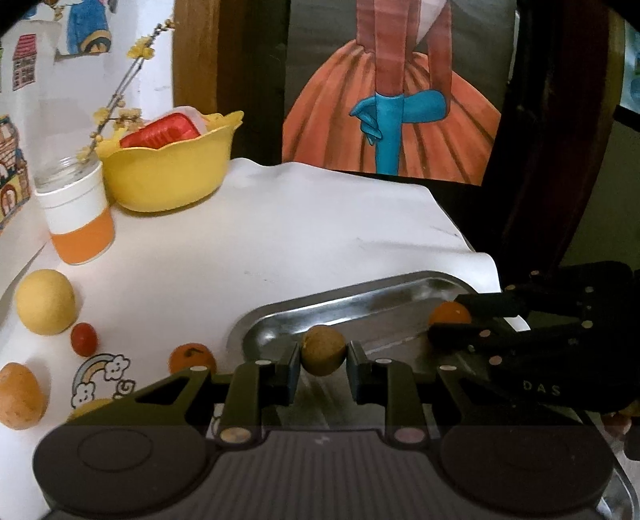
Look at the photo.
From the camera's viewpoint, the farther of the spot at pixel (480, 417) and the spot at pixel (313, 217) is the spot at pixel (313, 217).
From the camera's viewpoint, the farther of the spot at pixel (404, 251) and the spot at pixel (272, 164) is the spot at pixel (272, 164).
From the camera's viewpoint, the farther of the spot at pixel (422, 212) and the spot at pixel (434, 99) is the spot at pixel (434, 99).
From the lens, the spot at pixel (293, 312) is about 20.9 cm away.
